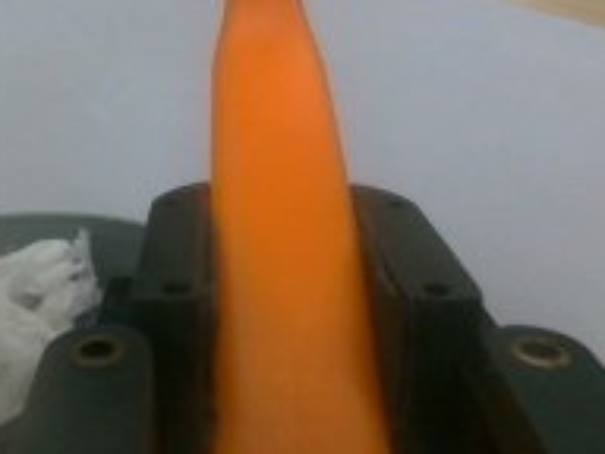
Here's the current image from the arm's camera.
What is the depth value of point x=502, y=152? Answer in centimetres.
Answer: 28.1 cm
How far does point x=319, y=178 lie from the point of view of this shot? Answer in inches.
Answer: 4.4 in
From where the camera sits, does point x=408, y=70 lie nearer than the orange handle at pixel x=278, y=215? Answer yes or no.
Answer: No
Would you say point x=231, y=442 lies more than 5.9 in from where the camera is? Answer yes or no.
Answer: No
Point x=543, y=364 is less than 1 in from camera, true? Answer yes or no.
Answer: No
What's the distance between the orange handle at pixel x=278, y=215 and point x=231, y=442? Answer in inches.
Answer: 1.4 in
